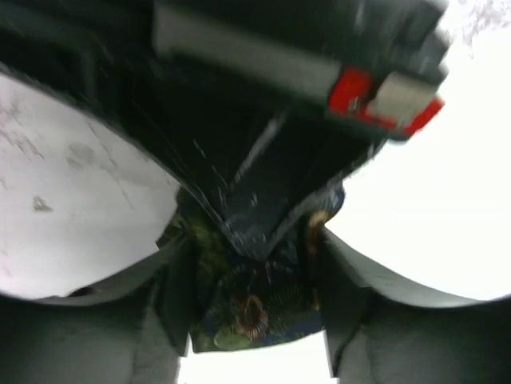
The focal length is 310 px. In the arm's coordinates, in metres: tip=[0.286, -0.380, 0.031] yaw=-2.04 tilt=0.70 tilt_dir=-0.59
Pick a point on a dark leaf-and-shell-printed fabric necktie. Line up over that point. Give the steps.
Dark leaf-and-shell-printed fabric necktie: at (254, 304)
Where the gripper would land: (256, 232)
Error right in the image ≈ -0.004 m
Error up in the image ≈ -0.023 m
Image right, in the arm's axes = (cos(yaw), sin(yaw)) = (cos(-2.04), sin(-2.04)) = (-0.452, -0.892)
Image up, in the arm's axes = (-sin(yaw), cos(yaw)) = (0.892, -0.452)
Move = error right × image right + error up × image up = -0.004 × (-0.452, -0.892) + (-0.023) × (0.892, -0.452) = (-0.019, 0.014) m
New position = tip + move = (0.286, -0.380) + (-0.019, 0.014) = (0.267, -0.366) m
Length of the move = √((-0.019)² + 0.014²) = 0.024 m
Lined up before the move (within 0.02 m)? 0.024 ≥ 0.02, so no
